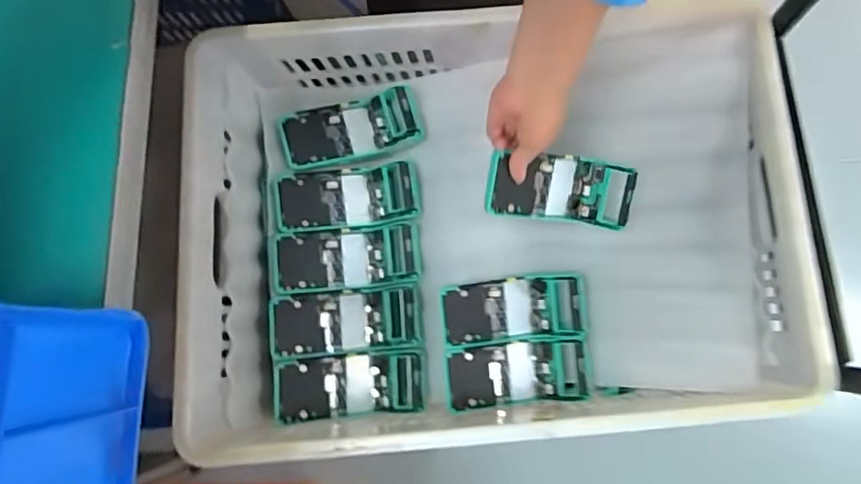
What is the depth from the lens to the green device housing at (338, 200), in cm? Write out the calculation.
Edge pixels: (273, 208), (419, 188)
Actual size across the view ≈ 18.7 cm
Apparent size = sqrt((419 - 273)^2 + (208 - 188)^2) = 147 px
Focal length ≈ 560 px
Depth = focal length * actual size / apparent size = 560 * 18.7 / 147 = 71.2 cm
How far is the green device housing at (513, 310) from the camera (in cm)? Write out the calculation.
Edge pixels: (442, 316), (586, 301)
Actual size across the view ≈ 17.4 cm
Apparent size = sqrt((586 - 442)^2 + (316 - 301)^2) = 145 px
Depth = focal length * actual size / apparent size = 560 * 17.4 / 145 = 67.2 cm
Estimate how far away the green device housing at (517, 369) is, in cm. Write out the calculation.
Edge pixels: (447, 379), (590, 365)
Actual size across the view ≈ 17.2 cm
Apparent size = sqrt((590 - 447)^2 + (379 - 365)^2) = 144 px
Depth = focal length * actual size / apparent size = 560 * 17.2 / 144 = 66.9 cm
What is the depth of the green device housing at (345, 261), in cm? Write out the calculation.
Edge pixels: (269, 268), (420, 249)
Actual size across the view ≈ 19.2 cm
Apparent size = sqrt((420 - 269)^2 + (268 - 249)^2) = 152 px
Depth = focal length * actual size / apparent size = 560 * 19.2 / 152 = 70.7 cm
